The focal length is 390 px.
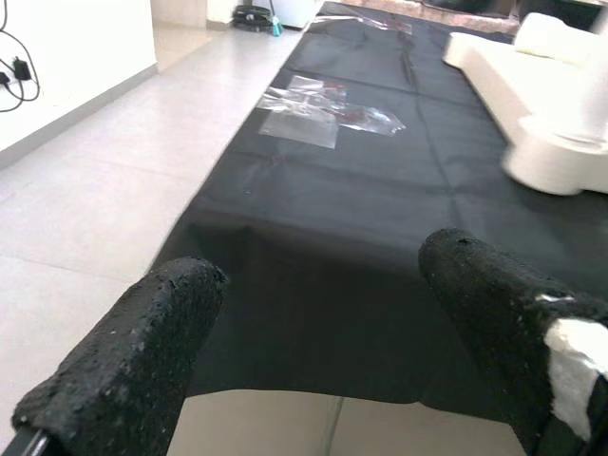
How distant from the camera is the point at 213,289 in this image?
0.10 m

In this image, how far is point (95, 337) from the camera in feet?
0.21

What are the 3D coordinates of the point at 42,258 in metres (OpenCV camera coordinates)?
(-0.670, 0.066, 0.965)

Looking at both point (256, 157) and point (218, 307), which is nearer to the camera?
point (218, 307)

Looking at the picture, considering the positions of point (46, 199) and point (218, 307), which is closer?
point (218, 307)

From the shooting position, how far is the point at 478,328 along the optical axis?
77 mm

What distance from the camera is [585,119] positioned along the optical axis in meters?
0.24

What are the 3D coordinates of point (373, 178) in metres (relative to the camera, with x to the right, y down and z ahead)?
(0.046, -0.037, 0.257)

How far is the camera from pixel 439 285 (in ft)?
0.31

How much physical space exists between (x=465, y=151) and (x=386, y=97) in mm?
112

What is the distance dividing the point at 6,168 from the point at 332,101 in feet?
4.34

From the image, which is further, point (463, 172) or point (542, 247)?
point (463, 172)

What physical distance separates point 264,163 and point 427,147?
0.468ft

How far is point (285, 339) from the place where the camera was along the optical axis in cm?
23.3

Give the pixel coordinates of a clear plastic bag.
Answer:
[323, 105]

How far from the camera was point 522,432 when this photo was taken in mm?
67

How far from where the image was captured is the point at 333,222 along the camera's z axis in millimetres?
213

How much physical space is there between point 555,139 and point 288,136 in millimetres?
183
